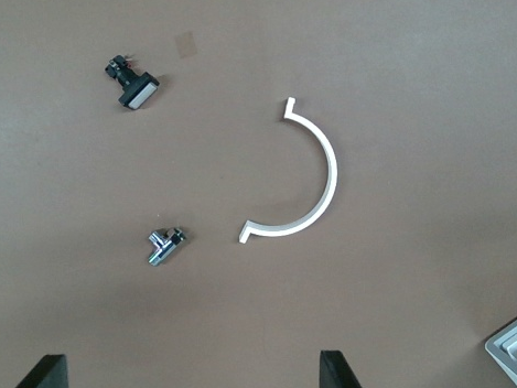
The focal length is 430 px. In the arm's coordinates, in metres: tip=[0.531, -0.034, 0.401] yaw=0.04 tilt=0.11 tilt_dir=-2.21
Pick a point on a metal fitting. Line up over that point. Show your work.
Metal fitting: pixel (165, 246)
Spot straight below the gripper: (237, 193)
Error right in the picture ≈ -0.094 m
Error up in the picture ≈ -0.066 m
Picture right, in the arm's axes = (cos(yaw), sin(yaw)) = (cos(0.04), sin(0.04)) = (0.999, 0.040)
Picture up, in the arm's axes = (-sin(yaw), cos(yaw)) = (-0.040, 0.999)
Move = error right × picture right + error up × picture up = -0.094 × (0.999, 0.040) + (-0.066) × (-0.040, 0.999) = (-0.091, -0.070) m
Target = tip + move = (0.531, -0.034) + (-0.091, -0.070) = (0.440, -0.104) m
Distance to move = √((-0.091)² + (-0.070)²) = 0.115 m
Already lined up (within 0.02 m)? 0.115 ≥ 0.02, so no
